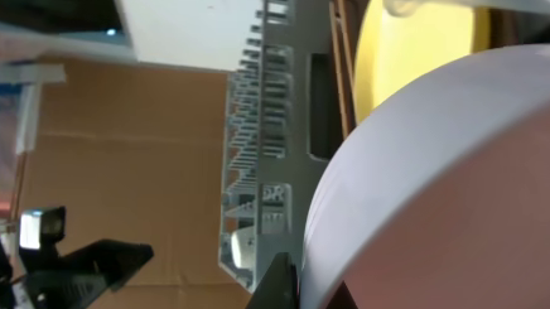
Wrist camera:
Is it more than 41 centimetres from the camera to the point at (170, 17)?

yes

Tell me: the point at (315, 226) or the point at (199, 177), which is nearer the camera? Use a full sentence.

Of the point at (199, 177) and the point at (315, 226), the one nearer the lens is the point at (315, 226).

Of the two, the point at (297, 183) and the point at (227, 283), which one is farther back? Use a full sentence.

As for the point at (297, 183) and the point at (227, 283), the farther away is the point at (227, 283).

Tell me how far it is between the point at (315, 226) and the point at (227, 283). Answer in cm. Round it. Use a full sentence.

The 3D distance between the point at (315, 226) and the point at (227, 283) comes to 110 centimetres.

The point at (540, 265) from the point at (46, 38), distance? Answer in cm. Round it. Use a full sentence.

The segment joining the point at (540, 265) and the point at (46, 38) has a length of 128 centimetres.

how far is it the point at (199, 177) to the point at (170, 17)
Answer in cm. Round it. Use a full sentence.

In the real scene, the point at (199, 177) and the point at (170, 17) are separated by 44 centimetres, point to point.

